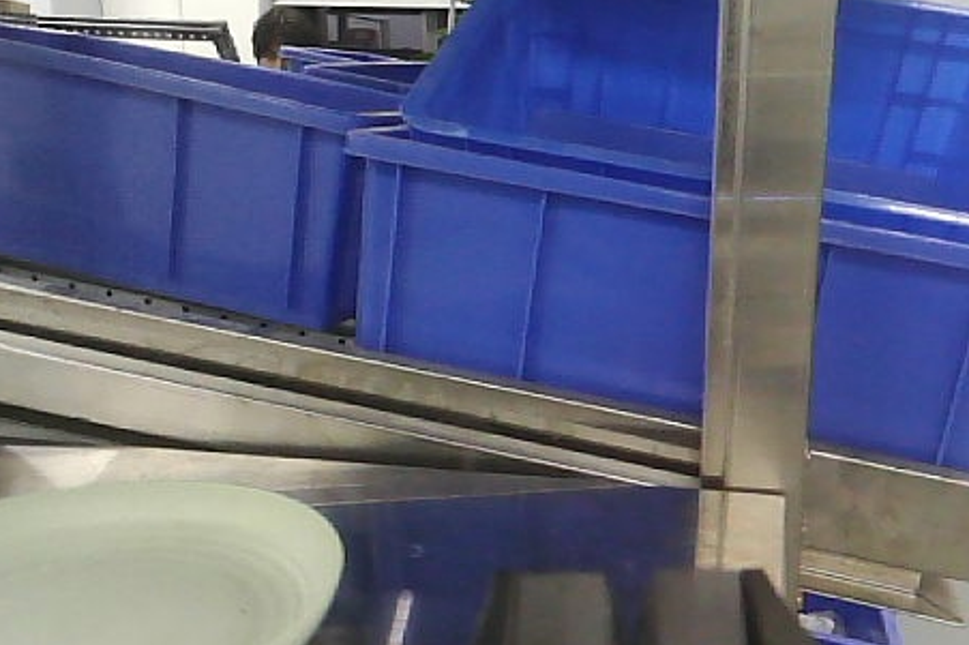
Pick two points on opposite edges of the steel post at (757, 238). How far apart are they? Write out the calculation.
Real size ≈ 6.1 cm
Edge pixels: (711, 236), (820, 241)
Apparent size = √((820 − 711)² + (241 − 236)²) = 109 px
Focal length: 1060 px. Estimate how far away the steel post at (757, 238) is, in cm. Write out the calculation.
Distance from the camera = focal length × real size / apparent size = 1060 × 6.1 / 109 = 59.3 cm
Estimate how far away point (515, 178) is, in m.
0.682
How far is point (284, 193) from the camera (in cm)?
80.3
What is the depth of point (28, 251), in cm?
84.5
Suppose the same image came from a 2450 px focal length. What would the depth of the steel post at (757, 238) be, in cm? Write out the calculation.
Distance from the camera = focal length × real size / apparent size = 2450 × 6.1 / 109 = 137.1 cm
